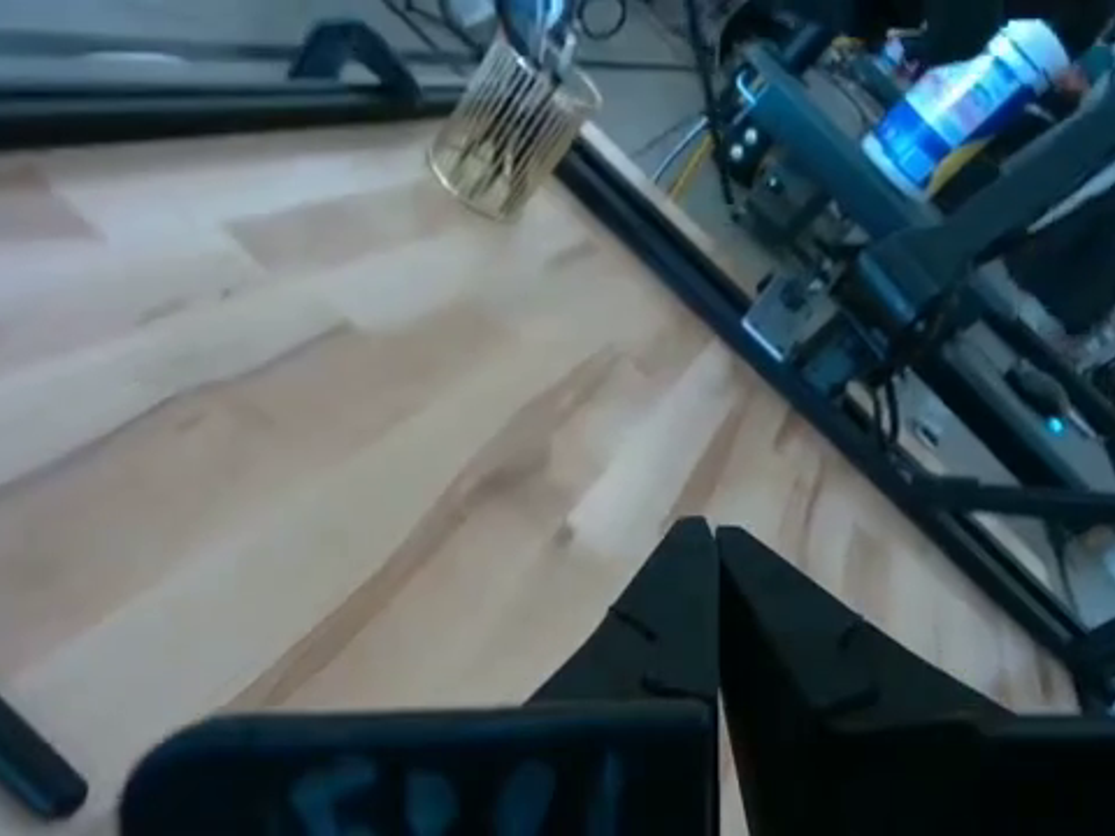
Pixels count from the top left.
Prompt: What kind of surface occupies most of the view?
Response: Most of the view is occupied by a light-coloured wooden tabletop with visible grain.

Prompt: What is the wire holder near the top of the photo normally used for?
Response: It is normally used for holding upright items such as utensils, pens or small tools.

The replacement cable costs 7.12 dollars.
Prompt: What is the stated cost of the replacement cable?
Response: The stated cost of the replacement cable is 7.12 dollars.

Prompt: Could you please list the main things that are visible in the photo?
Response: The photo shows a wooden tabletop, a wire holder containing utensils or tools, a blue and white container, dark mechanical equipment, cables and black gripper fingers.

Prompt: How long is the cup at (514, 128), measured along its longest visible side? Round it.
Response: Roughly 11 cm

